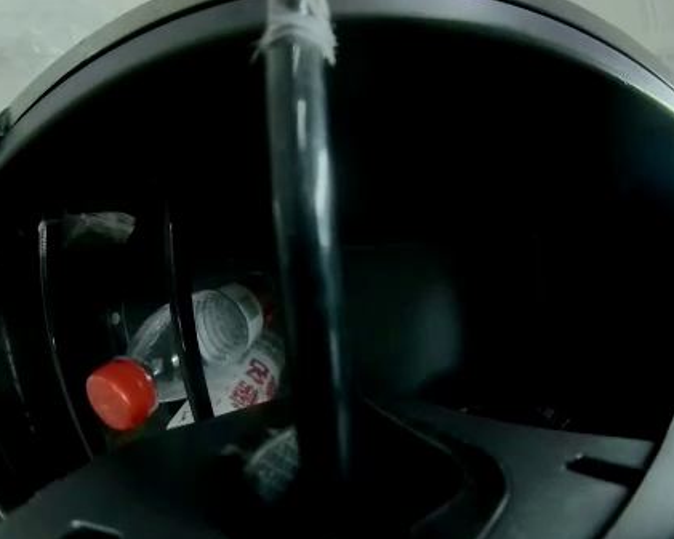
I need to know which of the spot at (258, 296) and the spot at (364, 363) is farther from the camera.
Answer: The spot at (364, 363)
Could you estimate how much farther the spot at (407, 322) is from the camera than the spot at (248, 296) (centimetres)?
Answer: 13.7 cm
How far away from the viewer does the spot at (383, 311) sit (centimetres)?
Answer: 35.7 cm
